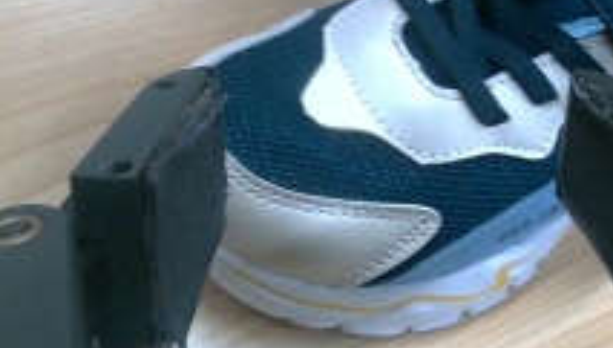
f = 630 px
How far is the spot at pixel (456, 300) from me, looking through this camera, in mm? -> 165 mm
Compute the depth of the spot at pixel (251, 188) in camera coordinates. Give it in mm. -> 136 mm
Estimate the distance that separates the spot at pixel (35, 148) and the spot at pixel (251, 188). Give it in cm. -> 7.8 cm
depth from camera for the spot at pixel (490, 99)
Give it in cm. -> 14.5 cm
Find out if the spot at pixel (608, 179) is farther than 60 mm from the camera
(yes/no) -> Yes
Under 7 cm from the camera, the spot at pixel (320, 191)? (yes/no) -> No
